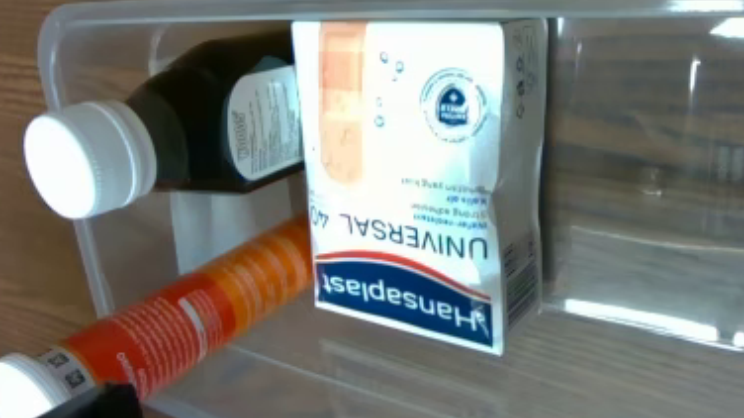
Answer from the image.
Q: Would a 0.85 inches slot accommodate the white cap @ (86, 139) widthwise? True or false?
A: false
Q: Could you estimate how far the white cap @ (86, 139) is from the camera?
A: The white cap @ (86, 139) sits about 16.6 centimetres away.
